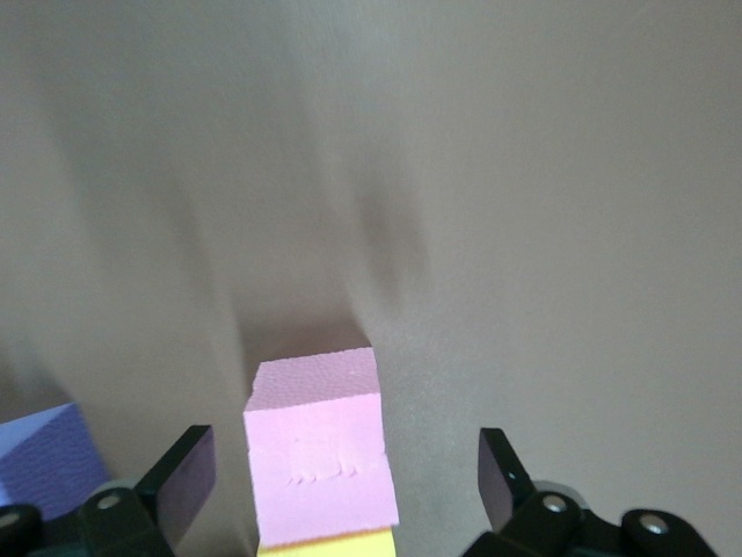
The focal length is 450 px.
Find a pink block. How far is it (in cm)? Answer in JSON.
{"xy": [322, 484], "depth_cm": 17.0}
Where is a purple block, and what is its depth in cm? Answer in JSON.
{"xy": [52, 469], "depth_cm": 20.8}
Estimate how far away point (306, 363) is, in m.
0.222
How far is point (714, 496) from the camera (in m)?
0.274
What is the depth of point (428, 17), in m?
0.215
